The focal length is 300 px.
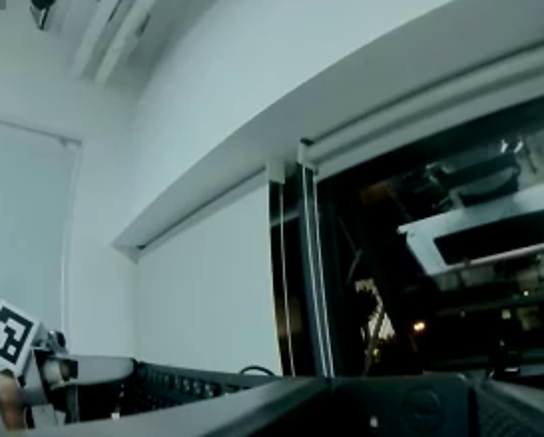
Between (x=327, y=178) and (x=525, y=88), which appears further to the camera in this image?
(x=327, y=178)

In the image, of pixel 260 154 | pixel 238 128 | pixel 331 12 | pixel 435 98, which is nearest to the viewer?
pixel 435 98

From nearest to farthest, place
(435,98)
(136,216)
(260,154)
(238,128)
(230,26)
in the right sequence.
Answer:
(435,98)
(238,128)
(260,154)
(230,26)
(136,216)

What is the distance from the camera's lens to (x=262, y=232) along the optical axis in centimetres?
94.6

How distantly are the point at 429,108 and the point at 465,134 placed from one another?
0.112m

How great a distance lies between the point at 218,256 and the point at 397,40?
881 millimetres

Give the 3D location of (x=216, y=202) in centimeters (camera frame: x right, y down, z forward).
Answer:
(-21.0, -5.9, 120.6)

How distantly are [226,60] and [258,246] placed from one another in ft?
2.131

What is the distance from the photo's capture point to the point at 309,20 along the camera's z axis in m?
0.720

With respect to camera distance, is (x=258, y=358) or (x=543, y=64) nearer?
(x=543, y=64)

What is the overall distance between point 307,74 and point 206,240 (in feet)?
2.458

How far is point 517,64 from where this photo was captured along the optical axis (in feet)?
1.447

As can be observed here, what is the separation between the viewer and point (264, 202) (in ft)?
3.171

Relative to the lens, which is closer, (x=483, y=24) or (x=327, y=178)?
(x=483, y=24)

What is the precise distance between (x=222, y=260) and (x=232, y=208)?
18.0 centimetres

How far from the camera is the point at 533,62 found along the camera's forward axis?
0.415 metres

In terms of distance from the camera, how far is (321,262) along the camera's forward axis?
0.798 meters

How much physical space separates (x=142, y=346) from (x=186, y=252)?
72.5 centimetres

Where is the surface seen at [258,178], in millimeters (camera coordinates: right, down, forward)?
(-47, -128, 1017)

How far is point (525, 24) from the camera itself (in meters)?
0.387

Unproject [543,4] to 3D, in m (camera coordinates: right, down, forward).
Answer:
(0.448, -0.425, 0.334)

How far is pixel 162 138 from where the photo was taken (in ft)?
4.562

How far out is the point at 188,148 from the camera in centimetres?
110.5
